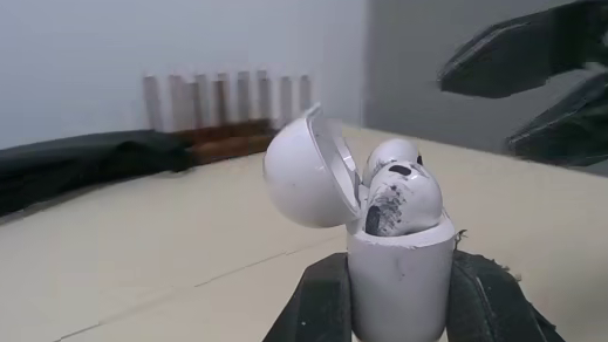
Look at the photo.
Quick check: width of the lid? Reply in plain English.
In reality, the lid is 1.7 cm wide.
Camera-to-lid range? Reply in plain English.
The distance between the lens and the lid is 7.8 cm.
